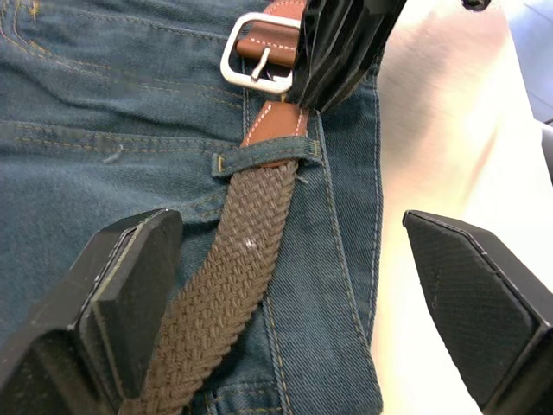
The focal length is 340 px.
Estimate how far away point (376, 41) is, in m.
0.135
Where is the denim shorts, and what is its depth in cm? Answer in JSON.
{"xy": [119, 108], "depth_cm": 15.8}
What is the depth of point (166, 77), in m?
0.172
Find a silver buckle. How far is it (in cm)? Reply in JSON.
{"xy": [277, 86], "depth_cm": 16.3}
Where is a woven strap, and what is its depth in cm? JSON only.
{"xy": [257, 224], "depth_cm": 13.5}
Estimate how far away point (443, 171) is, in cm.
20.6
